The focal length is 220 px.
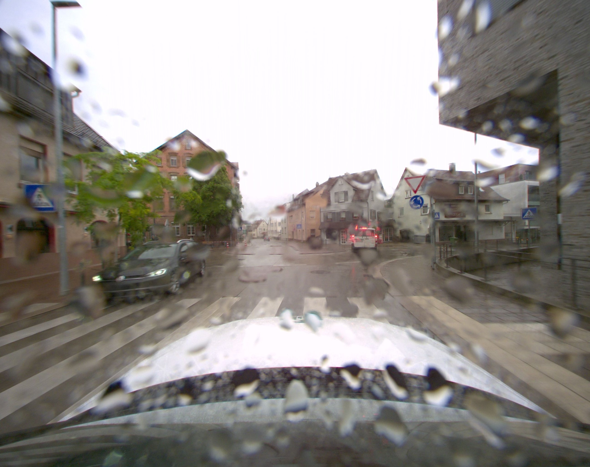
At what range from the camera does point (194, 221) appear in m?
27.3

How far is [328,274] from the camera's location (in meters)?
7.96

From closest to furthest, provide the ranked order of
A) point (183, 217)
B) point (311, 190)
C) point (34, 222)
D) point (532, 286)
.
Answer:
point (532, 286)
point (34, 222)
point (183, 217)
point (311, 190)

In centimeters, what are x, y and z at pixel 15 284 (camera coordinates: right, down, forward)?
(-1078, 196, 838)

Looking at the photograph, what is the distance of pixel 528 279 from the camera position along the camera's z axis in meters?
9.25

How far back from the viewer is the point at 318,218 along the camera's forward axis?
38967 millimetres

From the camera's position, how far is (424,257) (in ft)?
39.8

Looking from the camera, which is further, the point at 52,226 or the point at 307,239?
the point at 307,239

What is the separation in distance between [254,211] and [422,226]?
26688mm

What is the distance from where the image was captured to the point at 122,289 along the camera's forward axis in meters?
5.11

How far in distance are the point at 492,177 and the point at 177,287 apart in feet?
163

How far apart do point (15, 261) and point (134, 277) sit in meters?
7.74

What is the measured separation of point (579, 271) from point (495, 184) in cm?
3977

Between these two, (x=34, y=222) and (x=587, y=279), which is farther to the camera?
(x=34, y=222)

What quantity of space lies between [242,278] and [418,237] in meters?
26.6

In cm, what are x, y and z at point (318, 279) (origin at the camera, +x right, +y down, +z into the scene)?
(63, 151, 723)

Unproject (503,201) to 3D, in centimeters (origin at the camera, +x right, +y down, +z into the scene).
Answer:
(3172, -463, 3419)

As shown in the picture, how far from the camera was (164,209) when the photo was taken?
32.7 metres

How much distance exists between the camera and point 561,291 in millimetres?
5485

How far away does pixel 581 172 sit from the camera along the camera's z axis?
5161 millimetres

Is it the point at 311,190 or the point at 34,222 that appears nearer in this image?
the point at 34,222

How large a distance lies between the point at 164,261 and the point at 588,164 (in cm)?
1031

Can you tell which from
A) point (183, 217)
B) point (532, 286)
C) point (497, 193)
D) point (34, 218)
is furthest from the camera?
point (497, 193)
